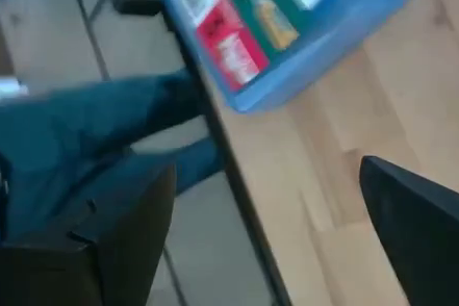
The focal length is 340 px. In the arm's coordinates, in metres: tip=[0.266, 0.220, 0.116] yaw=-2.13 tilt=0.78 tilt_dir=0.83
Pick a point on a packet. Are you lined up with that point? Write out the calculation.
Packet: pixel (277, 3)
Where the gripper would land if lowered straight down: (410, 118)
Error right in the image ≈ -0.060 m
Error up in the image ≈ 0.062 m
Image right, in the arm's axes = (cos(yaw), sin(yaw)) = (cos(-2.13), sin(-2.13)) = (-0.531, -0.848)
Image up, in the arm's axes = (-sin(yaw), cos(yaw)) = (0.848, -0.531)
Move = error right × image right + error up × image up = -0.060 × (-0.531, -0.848) + 0.062 × (0.848, -0.531) = (0.084, 0.018) m
Target = tip + move = (0.266, 0.220) + (0.084, 0.018) = (0.350, 0.238) m
Distance to move = √(0.084² + 0.018²) = 0.086 m
Lined up (within 0.02 m)? 0.086 ≥ 0.02, so no
